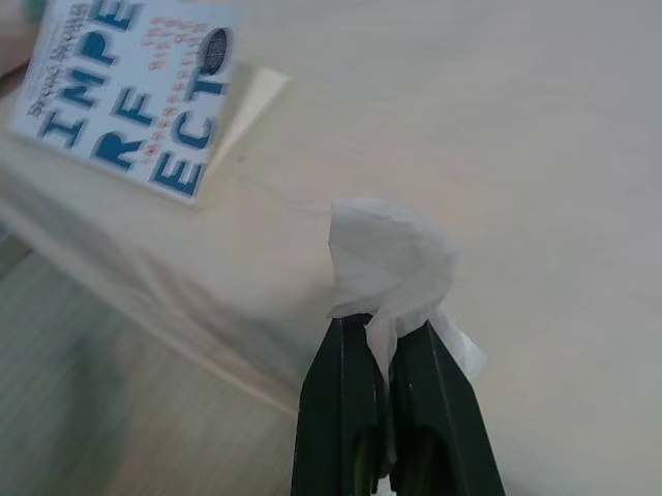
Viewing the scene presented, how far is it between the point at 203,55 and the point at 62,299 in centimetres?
79.3

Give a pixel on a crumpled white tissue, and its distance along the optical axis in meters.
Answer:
(392, 258), 0.087 meters

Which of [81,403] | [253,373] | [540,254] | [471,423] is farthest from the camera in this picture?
[81,403]

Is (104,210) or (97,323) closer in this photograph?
(104,210)

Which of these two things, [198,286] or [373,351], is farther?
[198,286]

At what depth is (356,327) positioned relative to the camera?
0.081 metres

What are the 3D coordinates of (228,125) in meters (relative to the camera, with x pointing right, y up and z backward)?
(-0.071, 0.079, -0.291)

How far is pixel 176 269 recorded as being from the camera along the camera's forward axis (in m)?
0.261

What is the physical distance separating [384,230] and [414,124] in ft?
0.725

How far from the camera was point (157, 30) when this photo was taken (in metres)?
0.305

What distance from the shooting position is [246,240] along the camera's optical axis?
0.258m

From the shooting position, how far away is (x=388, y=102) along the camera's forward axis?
1.000 ft

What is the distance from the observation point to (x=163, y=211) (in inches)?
11.07

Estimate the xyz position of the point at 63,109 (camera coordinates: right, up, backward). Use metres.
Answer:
(-0.204, 0.100, -0.320)

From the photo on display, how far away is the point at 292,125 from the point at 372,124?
0.193ft

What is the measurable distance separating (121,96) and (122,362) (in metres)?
0.680

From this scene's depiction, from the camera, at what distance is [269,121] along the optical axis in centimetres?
31.3

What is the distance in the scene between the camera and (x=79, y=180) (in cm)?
30.5
